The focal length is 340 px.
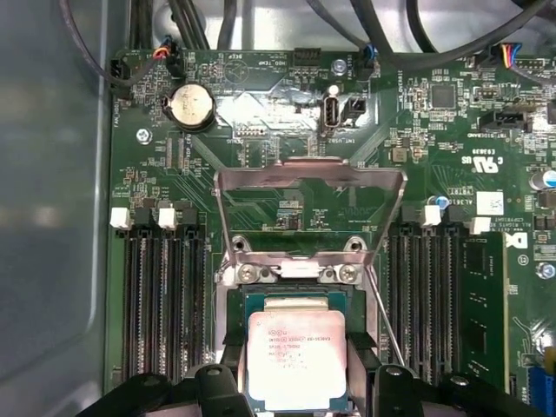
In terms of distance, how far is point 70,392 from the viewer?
140mm

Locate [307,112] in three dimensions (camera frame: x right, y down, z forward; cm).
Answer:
(1.4, -4.9, 16.9)

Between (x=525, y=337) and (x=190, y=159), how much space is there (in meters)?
0.184

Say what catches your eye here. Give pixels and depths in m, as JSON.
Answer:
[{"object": "thin metal lever", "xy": [387, 322], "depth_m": 0.163}, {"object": "dark motherboard socket", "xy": [294, 288], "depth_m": 0.157}, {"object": "cpu", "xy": [295, 354], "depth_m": 0.145}]

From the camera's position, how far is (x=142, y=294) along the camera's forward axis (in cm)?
16.1

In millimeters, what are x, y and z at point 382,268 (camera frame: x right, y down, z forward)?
(50, 26, 164)

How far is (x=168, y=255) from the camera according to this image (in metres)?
0.161

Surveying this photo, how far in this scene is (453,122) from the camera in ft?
0.556

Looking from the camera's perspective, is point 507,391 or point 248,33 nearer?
point 507,391

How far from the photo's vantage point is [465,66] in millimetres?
171

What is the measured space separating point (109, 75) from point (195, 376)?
0.420 ft

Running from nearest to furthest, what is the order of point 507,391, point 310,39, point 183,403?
point 183,403
point 507,391
point 310,39

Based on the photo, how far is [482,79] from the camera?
17.1 cm

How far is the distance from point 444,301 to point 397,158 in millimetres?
71

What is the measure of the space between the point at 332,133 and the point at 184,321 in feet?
0.375

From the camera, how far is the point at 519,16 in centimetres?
15.7

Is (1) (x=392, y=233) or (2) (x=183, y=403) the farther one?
(1) (x=392, y=233)

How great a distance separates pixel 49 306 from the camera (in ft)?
0.412
